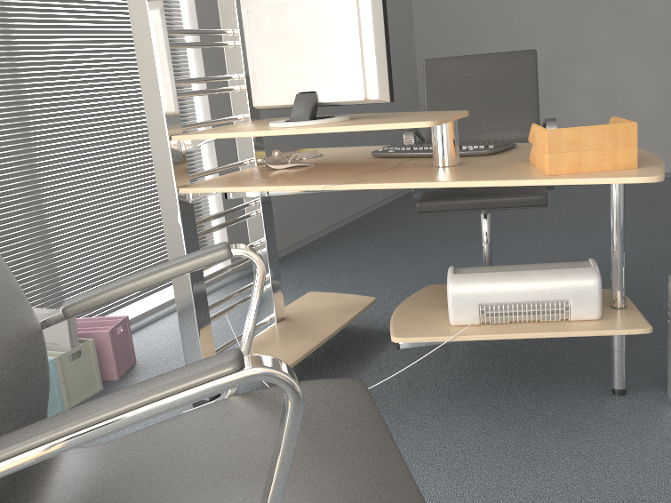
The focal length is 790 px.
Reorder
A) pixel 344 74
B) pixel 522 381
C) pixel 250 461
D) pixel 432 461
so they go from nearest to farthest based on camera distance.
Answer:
pixel 250 461
pixel 432 461
pixel 344 74
pixel 522 381

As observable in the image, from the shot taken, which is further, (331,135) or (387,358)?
(331,135)

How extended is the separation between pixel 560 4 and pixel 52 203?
4.42 m

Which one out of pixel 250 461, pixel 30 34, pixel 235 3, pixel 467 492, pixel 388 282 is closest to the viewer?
pixel 250 461

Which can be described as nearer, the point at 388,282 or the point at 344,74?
the point at 344,74

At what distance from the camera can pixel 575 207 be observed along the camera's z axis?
17.2ft

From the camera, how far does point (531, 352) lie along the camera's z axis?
109 inches

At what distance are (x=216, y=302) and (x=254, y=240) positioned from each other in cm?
34

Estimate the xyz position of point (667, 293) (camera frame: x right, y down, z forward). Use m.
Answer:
(1.40, 0.18, 3.26)

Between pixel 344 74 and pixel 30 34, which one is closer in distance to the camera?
pixel 344 74

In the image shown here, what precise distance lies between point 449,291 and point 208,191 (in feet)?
2.54

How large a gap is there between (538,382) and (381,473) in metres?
1.65

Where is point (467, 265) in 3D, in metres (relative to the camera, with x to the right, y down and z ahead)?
(0.69, 0.07, 4.05)

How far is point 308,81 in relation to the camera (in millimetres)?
2356

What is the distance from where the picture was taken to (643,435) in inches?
82.6

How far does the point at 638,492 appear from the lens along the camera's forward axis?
183 centimetres

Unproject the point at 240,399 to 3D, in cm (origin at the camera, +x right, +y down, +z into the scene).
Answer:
(-15, 24, 127)

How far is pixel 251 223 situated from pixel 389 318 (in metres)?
0.78

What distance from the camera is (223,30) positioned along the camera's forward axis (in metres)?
2.70

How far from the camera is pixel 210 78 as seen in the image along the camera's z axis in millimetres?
2636

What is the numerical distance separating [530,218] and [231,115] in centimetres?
204

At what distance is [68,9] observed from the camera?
10.8 ft

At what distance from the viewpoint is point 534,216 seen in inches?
200
